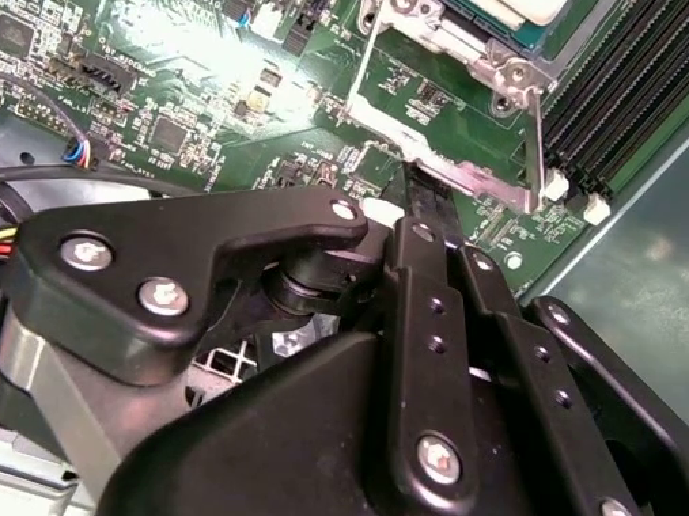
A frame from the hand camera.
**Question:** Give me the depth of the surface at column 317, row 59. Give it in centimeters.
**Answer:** 18.5 cm

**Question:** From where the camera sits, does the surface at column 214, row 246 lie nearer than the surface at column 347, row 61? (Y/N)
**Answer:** Y

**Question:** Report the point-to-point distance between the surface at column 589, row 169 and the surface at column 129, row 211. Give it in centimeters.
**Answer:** 17.3 cm

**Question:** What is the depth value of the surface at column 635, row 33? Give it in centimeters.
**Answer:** 17.3 cm

